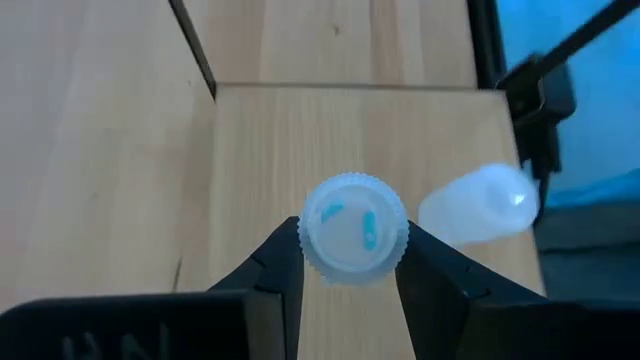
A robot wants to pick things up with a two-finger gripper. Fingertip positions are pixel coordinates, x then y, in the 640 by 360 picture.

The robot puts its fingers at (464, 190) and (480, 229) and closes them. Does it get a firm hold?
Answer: No

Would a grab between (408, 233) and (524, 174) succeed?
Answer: Yes

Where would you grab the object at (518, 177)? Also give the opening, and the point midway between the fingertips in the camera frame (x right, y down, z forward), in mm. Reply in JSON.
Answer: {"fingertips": [[449, 161], [495, 261]], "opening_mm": 55, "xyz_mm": [77, 14, 166]}

